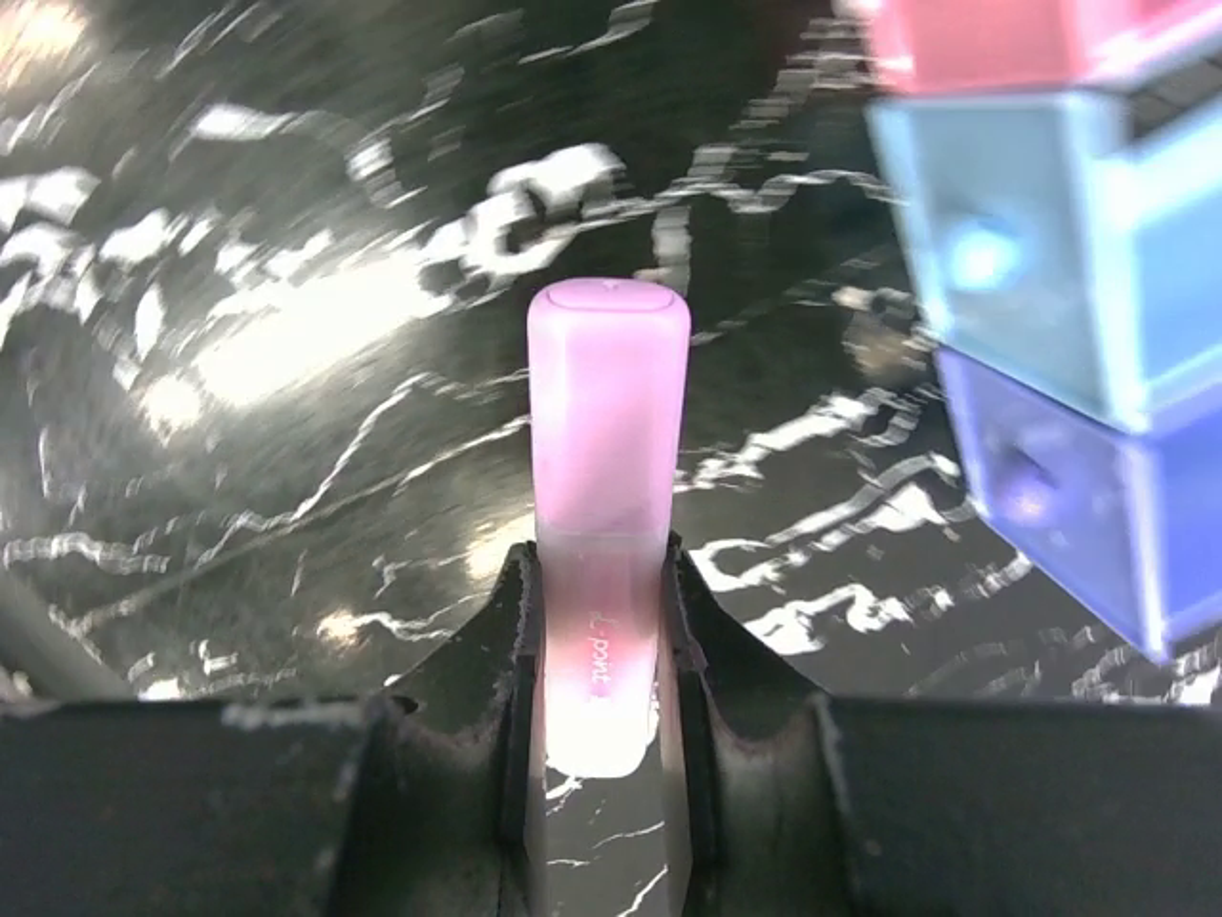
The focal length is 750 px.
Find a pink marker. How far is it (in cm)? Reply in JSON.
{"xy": [608, 339], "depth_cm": 11.8}
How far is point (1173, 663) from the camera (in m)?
0.318
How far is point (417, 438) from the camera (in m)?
0.219
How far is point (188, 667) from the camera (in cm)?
23.6
